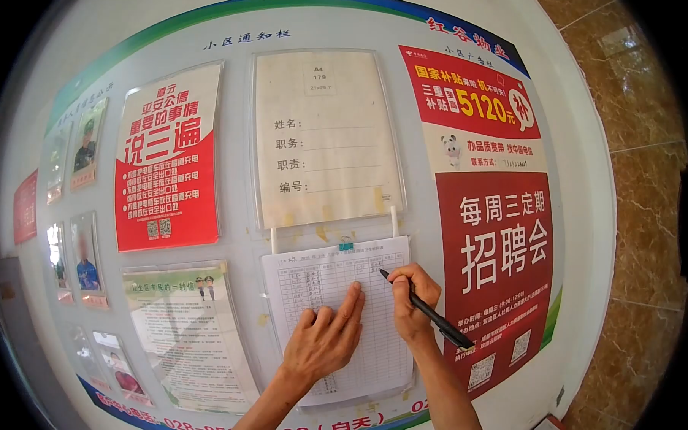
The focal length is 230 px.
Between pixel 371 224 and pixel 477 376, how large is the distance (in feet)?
1.442

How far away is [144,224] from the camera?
0.260 meters

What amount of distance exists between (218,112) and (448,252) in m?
0.436

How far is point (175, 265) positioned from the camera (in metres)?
0.273

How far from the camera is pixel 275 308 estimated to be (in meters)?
0.299

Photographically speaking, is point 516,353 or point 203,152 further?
point 516,353

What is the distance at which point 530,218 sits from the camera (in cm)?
40.8

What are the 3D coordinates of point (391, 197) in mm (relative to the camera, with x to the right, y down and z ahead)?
(70, -26, 341)

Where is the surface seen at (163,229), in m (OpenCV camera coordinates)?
(-0.268, 0.019, 0.269)

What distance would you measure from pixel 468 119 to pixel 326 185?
0.312 meters

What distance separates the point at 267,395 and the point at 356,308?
0.186m

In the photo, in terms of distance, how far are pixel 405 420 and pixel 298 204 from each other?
1.596 feet

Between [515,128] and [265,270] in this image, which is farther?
[515,128]

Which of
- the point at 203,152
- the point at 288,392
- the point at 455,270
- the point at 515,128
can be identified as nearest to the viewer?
the point at 288,392

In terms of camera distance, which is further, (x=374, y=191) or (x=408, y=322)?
(x=374, y=191)

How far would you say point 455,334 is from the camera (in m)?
0.222

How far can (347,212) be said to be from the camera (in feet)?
1.075

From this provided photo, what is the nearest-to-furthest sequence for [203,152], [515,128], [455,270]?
[203,152] → [455,270] → [515,128]

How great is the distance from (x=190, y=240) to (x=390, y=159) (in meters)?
0.319

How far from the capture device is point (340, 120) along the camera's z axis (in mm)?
328

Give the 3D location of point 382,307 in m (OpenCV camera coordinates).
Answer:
(0.059, 0.140, 0.331)

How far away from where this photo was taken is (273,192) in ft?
1.015

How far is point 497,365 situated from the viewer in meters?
0.380
